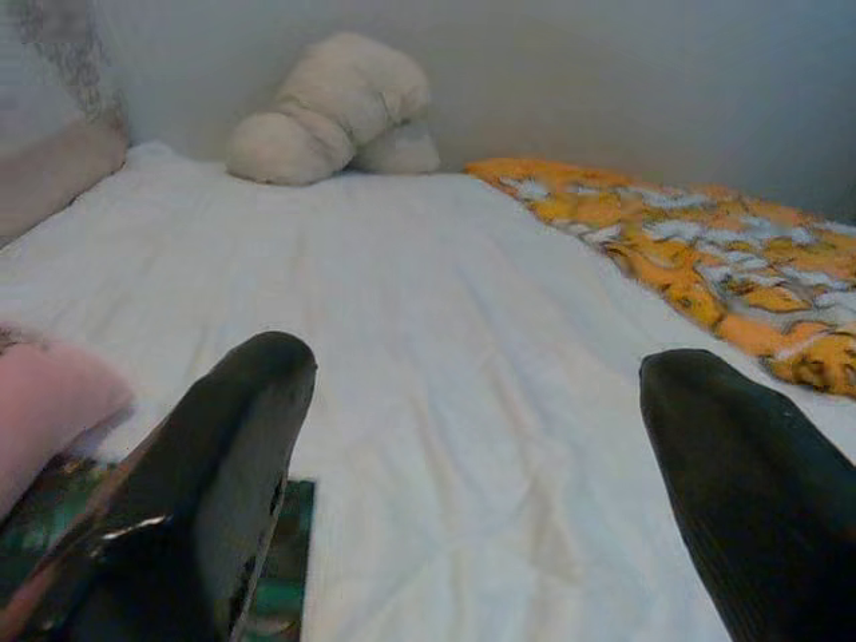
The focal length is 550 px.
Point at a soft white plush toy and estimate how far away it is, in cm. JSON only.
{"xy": [352, 103], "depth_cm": 102.8}
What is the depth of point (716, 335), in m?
0.607
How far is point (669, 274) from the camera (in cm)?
74.2
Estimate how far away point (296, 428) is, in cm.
10.1
